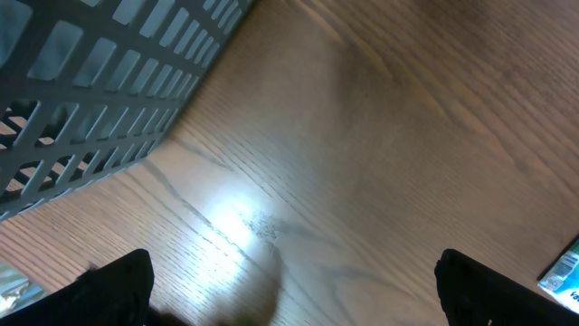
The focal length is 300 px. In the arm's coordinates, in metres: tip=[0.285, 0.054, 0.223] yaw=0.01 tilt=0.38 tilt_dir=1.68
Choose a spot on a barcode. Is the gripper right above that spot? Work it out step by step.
Barcode: at (564, 263)
Where the gripper would land: (299, 177)
Offset right in the picture ~ 0.280 m
Offset up in the picture ~ -0.086 m
Picture right, in the arm's axes = (cos(yaw), sin(yaw)) = (cos(0.01), sin(0.01)) = (1.000, 0.010)
Picture up, in the arm's axes = (-sin(yaw), cos(yaw)) = (-0.010, 1.000)
Move = offset right * picture right + offset up * picture up = 0.280 * (1.000, 0.010) + (-0.086) * (-0.010, 1.000) = (0.281, -0.083) m
New position = tip + move = (0.285, 0.054) + (0.281, -0.083) = (0.566, -0.029) m
Length of the move = sqrt(0.281**2 + (-0.083)**2) = 0.293 m
Lined up (within 0.02 m)? 0.293 >= 0.02, so no
